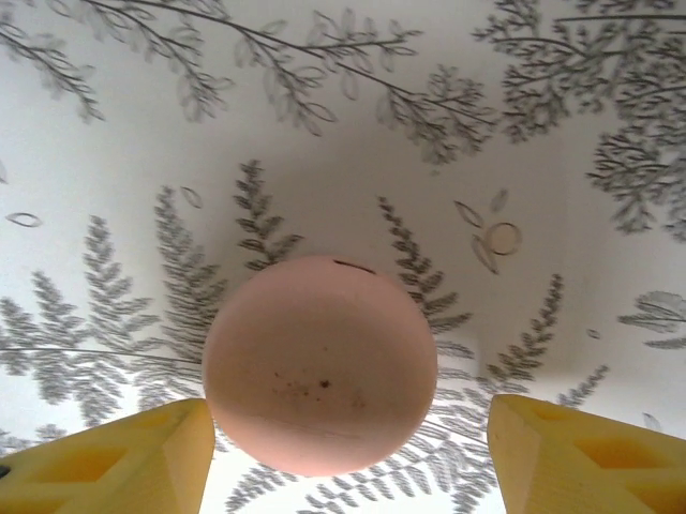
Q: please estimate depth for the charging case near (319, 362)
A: 3.1 in
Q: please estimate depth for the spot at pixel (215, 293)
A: 3.8 in
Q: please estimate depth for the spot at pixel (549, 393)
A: 4.1 in
